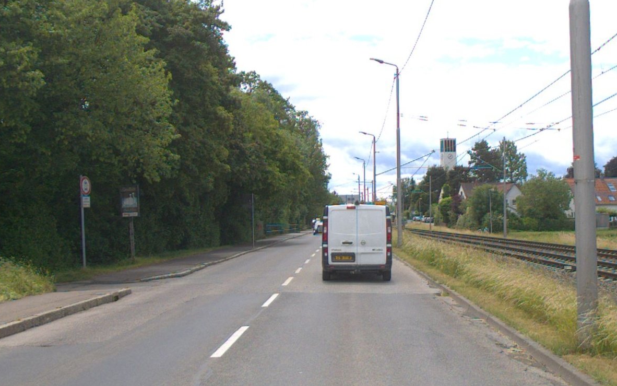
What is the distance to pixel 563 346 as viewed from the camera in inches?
365

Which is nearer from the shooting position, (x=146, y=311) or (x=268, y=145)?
(x=146, y=311)

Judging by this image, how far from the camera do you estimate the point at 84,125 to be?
2844 cm

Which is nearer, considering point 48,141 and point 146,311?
point 146,311

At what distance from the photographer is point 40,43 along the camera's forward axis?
25874mm

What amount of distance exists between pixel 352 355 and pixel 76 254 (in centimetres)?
2744

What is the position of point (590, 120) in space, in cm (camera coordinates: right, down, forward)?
(312, -77, 918)

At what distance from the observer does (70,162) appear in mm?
29586

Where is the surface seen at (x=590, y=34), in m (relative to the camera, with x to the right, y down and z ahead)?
(3.12, -1.67, 9.20)

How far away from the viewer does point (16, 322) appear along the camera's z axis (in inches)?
542

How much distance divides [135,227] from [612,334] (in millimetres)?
31593

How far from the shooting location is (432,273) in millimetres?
23084

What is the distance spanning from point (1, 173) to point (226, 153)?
14593 millimetres

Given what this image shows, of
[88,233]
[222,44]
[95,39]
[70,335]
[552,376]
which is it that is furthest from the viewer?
[222,44]

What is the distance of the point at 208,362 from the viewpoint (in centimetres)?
940

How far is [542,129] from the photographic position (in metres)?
41.5

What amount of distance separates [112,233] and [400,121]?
48.3 ft

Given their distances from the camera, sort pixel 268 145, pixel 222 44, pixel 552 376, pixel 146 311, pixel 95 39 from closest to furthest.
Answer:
1. pixel 552 376
2. pixel 146 311
3. pixel 95 39
4. pixel 222 44
5. pixel 268 145

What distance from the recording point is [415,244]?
32740 millimetres

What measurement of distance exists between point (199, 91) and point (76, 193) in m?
8.07

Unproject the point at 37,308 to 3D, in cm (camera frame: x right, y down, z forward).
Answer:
(-501, 205, 1600)

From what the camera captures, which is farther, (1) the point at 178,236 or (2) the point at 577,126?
(1) the point at 178,236

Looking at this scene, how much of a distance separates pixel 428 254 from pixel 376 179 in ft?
152
